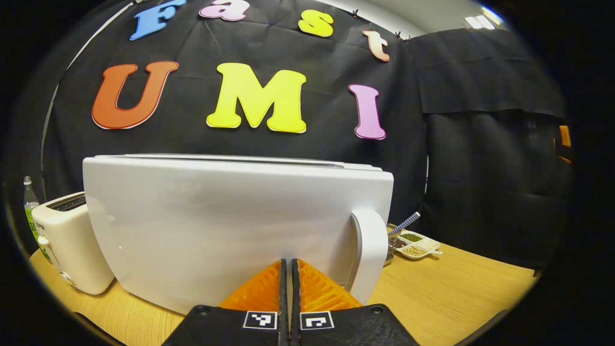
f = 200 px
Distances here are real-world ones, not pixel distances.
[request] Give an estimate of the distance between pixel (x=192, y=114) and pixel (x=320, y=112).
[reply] 0.451 meters
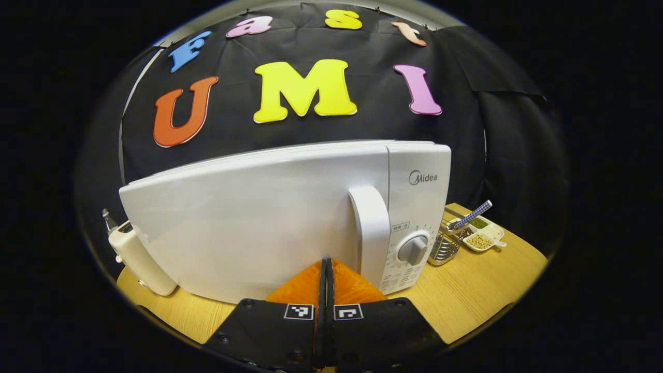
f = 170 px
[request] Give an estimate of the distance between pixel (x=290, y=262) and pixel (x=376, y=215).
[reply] 0.089 meters
